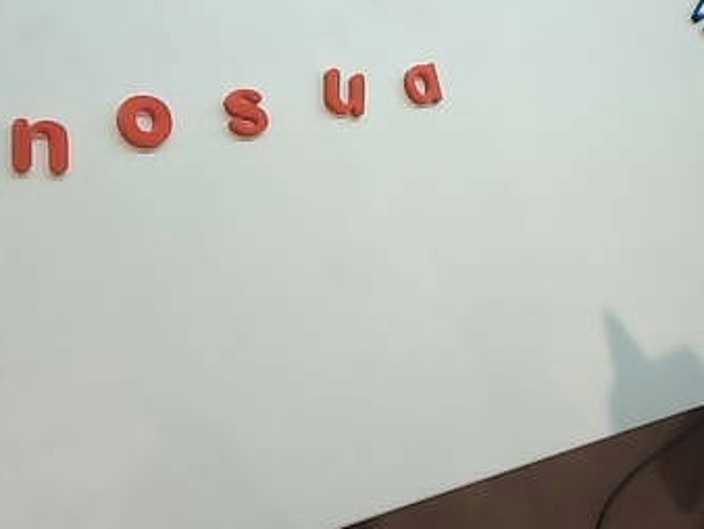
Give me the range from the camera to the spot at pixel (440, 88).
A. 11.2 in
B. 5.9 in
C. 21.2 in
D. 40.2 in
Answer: C.
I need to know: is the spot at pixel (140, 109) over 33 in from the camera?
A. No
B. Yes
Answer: A.
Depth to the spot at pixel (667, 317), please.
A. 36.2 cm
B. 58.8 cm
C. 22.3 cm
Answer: B.
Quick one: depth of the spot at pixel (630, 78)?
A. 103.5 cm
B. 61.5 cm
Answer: B.
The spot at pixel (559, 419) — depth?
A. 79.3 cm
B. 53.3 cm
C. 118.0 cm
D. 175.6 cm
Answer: B.
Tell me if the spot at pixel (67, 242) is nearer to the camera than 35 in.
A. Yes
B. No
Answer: A.
